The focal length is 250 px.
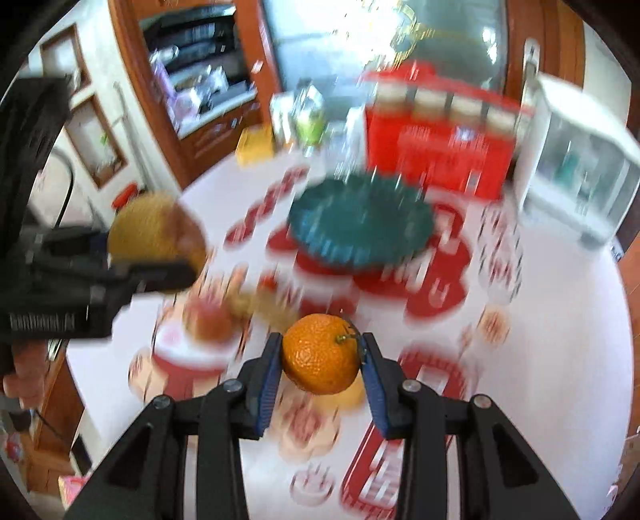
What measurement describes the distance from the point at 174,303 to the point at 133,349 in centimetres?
11.3

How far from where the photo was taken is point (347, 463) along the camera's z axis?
195mm

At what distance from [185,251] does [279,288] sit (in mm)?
218

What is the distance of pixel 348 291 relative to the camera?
318 mm

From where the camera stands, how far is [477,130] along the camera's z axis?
0.289 metres

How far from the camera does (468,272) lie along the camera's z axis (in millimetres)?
307

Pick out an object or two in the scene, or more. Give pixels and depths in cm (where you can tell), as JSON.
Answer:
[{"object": "tangerine", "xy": [321, 354], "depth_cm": 10.5}, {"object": "desk", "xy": [552, 304]}]

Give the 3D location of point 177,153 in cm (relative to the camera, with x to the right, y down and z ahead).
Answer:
(-76.8, -65.7, 102.8)

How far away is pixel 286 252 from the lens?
374 millimetres

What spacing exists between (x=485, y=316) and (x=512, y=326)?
4.6 centimetres

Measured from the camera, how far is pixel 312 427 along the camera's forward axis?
224mm

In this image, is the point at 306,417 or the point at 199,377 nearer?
the point at 306,417

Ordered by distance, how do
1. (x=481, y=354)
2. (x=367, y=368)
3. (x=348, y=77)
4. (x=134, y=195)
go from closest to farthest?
1. (x=367, y=368)
2. (x=481, y=354)
3. (x=348, y=77)
4. (x=134, y=195)

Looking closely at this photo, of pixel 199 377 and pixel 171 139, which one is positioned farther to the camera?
pixel 171 139

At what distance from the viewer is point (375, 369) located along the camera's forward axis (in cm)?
9.0

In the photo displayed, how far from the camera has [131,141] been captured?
94.7 centimetres

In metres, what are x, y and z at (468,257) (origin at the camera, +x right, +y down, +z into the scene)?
(0.224, -0.027, 0.322)

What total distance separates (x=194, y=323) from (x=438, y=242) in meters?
0.359
